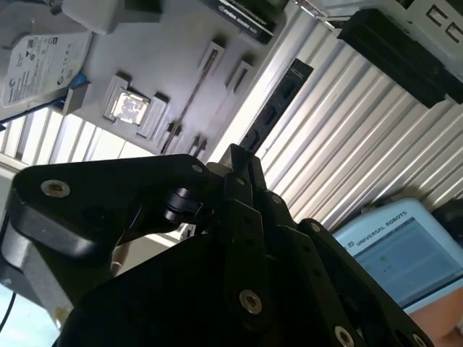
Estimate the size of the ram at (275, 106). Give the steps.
Actual size: about 5.1 cm
Opposite edges: (247, 150), (304, 64)
Apparent size = sqrt((304 - 247)^2 + (150 - 64)^2) = 103 px
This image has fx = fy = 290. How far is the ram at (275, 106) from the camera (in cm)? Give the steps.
Distance = focal length * actual size / apparent size = 290 * 5.1 / 103 = 14.4 cm
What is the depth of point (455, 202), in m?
0.412
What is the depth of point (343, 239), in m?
0.404
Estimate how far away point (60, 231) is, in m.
0.064
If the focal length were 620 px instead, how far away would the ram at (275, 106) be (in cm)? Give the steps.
Distance = focal length * actual size / apparent size = 620 * 5.1 / 103 = 30.7 cm
